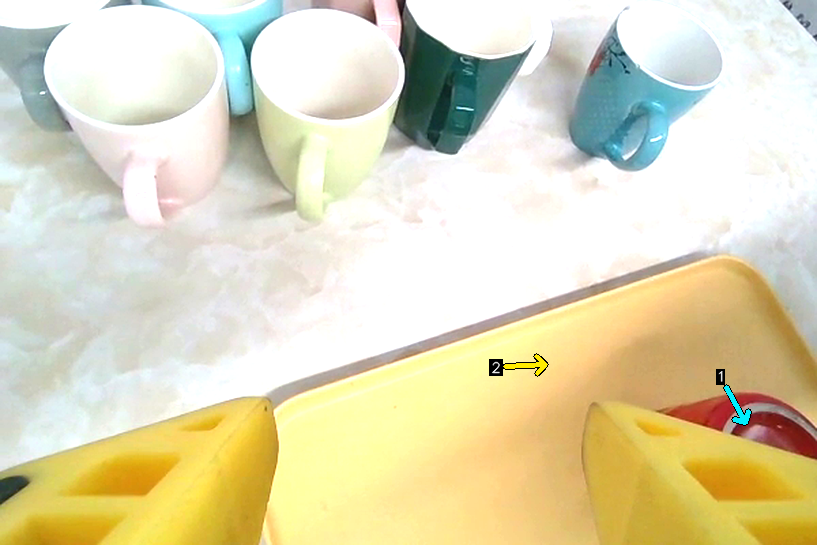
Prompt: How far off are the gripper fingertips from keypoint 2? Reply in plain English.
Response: The gap from the gripper tips to keypoint 2 is around 0.265 m.

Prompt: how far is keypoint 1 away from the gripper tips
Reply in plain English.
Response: The separation between the fingertips and keypoint 1 measures 0.239 m.

